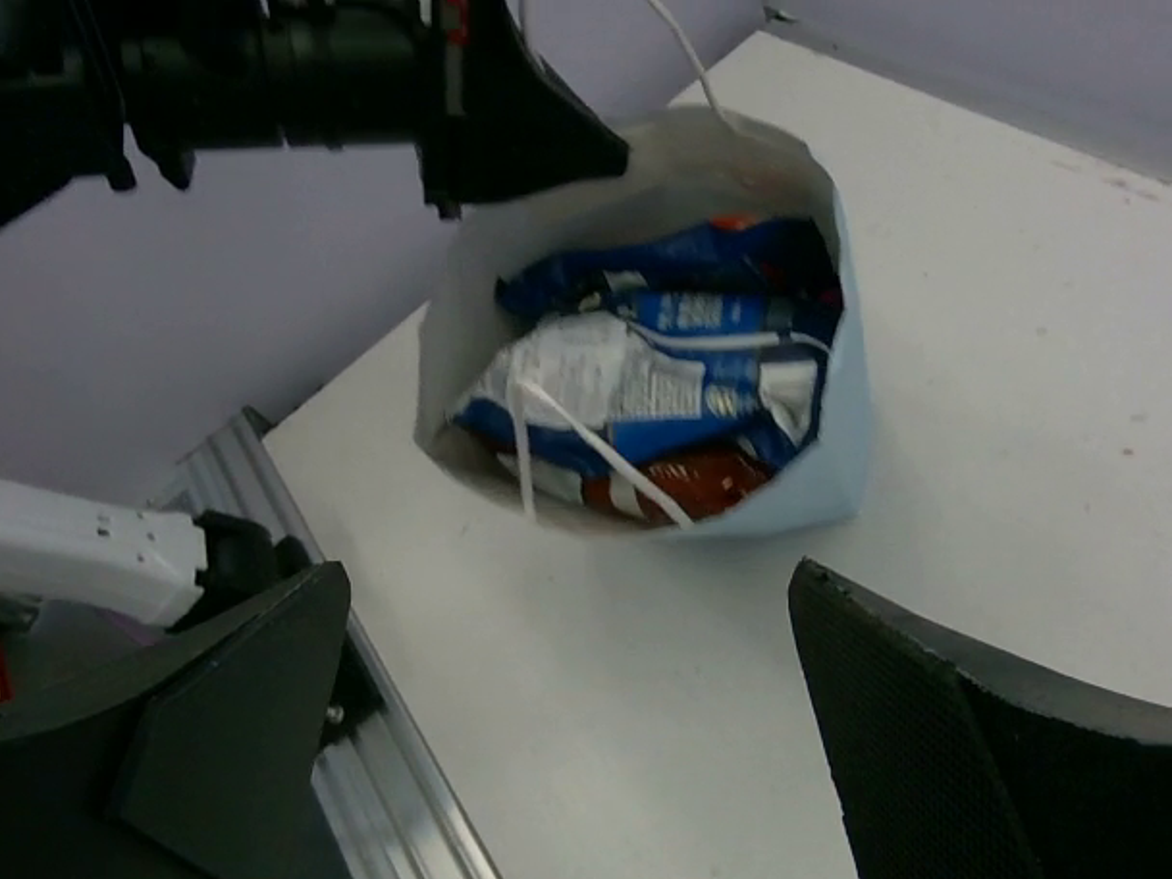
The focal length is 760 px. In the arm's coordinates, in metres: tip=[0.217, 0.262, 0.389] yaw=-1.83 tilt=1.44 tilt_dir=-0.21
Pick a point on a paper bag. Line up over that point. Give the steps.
Paper bag: at (698, 170)
Where the gripper would land: (790, 815)
Gap right in the image: about 0.024 m (as if seen from straight overhead; perspective puts the point's pixel left of the landing spot)
Gap up in the image: about 0.266 m
Image right, in the arm's axes = (cos(yaw), sin(yaw)) = (cos(-1.83), sin(-1.83)) = (-0.256, -0.967)
Image up, in the arm's axes = (-sin(yaw), cos(yaw)) = (0.967, -0.256)
Move = gap right * image right + gap up * image up = 0.024 * (-0.256, -0.967) + 0.266 * (0.967, -0.256) = (0.251, -0.091) m
New position = tip + move = (0.217, 0.262) + (0.251, -0.091) = (0.468, 0.171) m
Distance to move = sqrt(0.251^2 + (-0.091)^2) = 0.267 m
Already lined up (within 0.02 m)? 0.267 >= 0.02, so no
